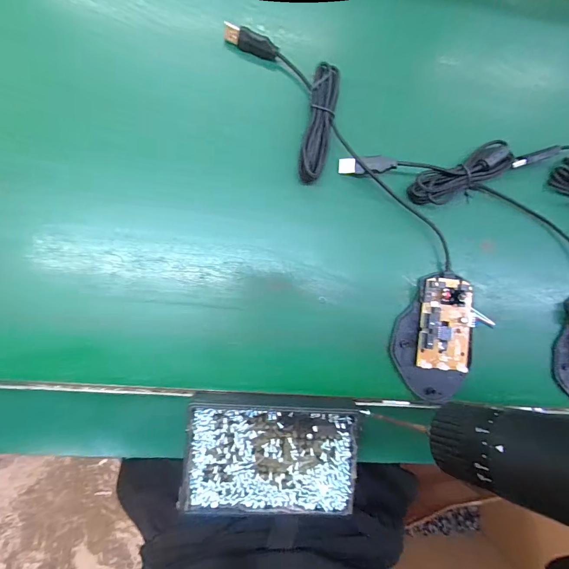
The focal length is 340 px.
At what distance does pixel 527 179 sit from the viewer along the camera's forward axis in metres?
0.314

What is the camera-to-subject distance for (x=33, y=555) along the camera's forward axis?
93.7cm

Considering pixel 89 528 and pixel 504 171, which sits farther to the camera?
pixel 89 528

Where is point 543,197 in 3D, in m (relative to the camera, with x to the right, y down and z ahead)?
(0.245, -0.083, 0.320)

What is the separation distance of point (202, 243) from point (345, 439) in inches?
8.06

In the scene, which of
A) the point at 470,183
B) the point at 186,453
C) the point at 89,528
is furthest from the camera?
the point at 89,528

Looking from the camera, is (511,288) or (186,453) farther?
(511,288)

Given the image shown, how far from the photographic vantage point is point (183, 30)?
0.299m

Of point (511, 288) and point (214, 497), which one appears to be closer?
point (214, 497)

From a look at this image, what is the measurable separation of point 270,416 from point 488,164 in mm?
286

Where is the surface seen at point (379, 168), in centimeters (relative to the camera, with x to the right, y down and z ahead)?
(8.0, -9.8, 28.5)

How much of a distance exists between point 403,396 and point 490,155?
0.744 feet

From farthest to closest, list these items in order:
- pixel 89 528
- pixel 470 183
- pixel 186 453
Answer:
pixel 89 528, pixel 470 183, pixel 186 453

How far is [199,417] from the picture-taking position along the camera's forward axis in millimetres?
267

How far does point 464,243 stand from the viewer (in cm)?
30.7

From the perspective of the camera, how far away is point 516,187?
31.3 centimetres

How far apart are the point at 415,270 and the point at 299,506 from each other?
22.5 cm

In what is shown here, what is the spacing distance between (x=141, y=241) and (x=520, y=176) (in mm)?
344

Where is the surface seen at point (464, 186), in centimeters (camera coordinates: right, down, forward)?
(15.8, -8.6, 29.7)

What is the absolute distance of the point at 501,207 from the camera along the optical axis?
12.19 inches

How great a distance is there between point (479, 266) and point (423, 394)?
13.0cm

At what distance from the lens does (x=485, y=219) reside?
1.004 ft

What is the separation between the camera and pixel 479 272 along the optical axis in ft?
1.038
